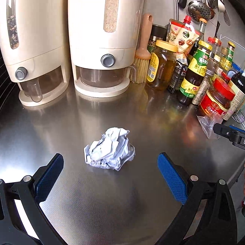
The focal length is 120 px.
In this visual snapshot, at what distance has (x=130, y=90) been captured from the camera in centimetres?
30.0

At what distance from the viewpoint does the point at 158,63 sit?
0.255m

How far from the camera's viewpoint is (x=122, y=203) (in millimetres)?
128

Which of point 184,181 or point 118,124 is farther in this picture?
point 118,124

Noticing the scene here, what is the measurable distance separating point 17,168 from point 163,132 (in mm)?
278

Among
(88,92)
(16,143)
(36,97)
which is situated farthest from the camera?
(88,92)

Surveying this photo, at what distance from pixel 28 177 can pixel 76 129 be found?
0.470ft

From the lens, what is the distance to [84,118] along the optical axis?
215 millimetres

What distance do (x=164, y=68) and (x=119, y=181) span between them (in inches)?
10.78

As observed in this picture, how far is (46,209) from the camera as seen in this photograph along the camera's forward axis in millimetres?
98

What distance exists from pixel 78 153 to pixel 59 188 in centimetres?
6.4

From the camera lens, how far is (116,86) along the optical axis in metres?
0.278

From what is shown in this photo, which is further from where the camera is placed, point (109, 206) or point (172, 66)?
point (172, 66)

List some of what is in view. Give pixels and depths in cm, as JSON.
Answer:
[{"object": "steel counter", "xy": [103, 117], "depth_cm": 22.5}, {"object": "bag", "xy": [209, 122], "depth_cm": 22.6}]

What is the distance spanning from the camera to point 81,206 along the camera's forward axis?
0.115 meters

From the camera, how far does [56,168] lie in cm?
8.6

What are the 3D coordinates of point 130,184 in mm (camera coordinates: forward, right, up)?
(148, 14, -88)

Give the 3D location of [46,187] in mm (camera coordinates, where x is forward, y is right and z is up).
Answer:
(63, -56, -50)
